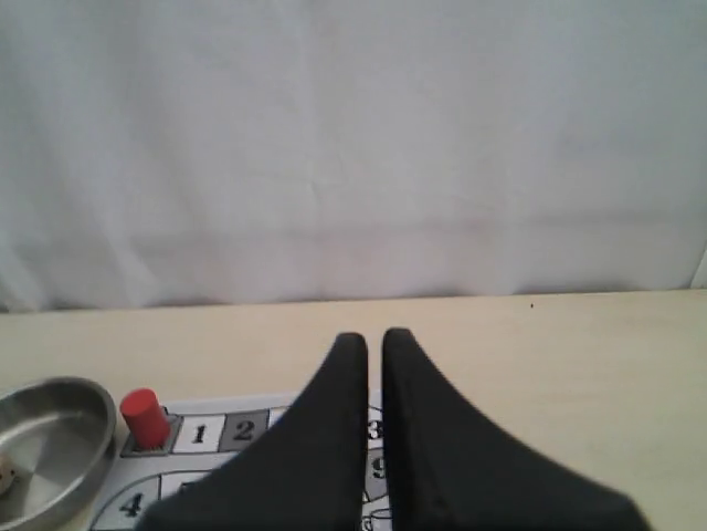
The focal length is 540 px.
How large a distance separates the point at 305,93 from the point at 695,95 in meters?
0.396

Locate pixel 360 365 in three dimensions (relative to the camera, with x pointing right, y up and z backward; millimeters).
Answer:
(1, -22, -99)

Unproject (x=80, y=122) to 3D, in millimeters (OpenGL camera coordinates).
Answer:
(-297, 132, -599)

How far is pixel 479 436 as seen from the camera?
0.239ft

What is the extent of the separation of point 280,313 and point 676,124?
1.656ft

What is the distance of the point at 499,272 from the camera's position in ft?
2.276

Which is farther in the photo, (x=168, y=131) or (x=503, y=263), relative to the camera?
(x=503, y=263)

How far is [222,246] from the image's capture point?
68.9cm

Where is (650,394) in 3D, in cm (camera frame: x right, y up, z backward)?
(30.2, -15.3, -55.9)

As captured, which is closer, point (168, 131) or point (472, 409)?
point (472, 409)

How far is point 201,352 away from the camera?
2.192 feet

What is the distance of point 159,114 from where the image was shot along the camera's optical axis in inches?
23.21

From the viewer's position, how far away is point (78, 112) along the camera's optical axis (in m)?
0.593

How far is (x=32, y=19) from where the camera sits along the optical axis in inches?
21.22

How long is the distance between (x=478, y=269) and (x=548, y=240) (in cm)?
9.0

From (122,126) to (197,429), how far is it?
335mm

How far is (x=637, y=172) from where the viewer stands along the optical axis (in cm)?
60.6

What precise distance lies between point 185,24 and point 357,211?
0.269 metres

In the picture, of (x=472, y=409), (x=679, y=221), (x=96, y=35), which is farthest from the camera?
(x=679, y=221)

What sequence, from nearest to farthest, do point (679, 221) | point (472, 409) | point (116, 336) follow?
1. point (472, 409)
2. point (679, 221)
3. point (116, 336)

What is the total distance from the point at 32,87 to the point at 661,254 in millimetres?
739

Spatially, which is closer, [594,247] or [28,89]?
[28,89]

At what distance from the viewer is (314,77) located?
55.9 centimetres
